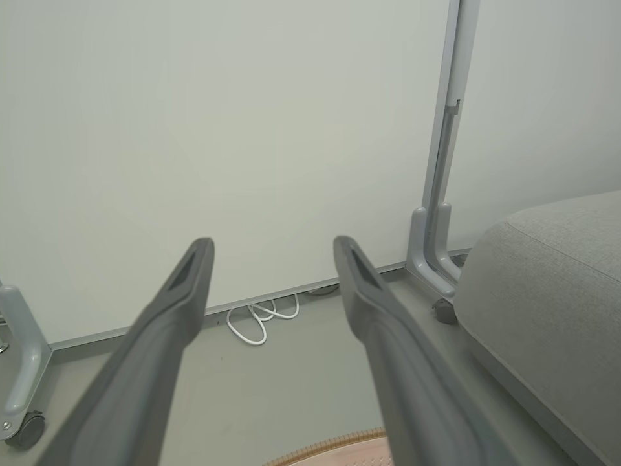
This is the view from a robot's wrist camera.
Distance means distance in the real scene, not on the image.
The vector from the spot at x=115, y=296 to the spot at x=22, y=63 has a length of 47.1 centimetres.
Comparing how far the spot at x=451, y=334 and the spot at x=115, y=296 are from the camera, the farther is the spot at x=451, y=334.
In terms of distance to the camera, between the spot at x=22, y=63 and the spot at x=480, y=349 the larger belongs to the spot at x=480, y=349.
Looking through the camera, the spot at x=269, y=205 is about 70.2 centimetres away.
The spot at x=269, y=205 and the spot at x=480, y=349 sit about 50.7 centimetres from each other.
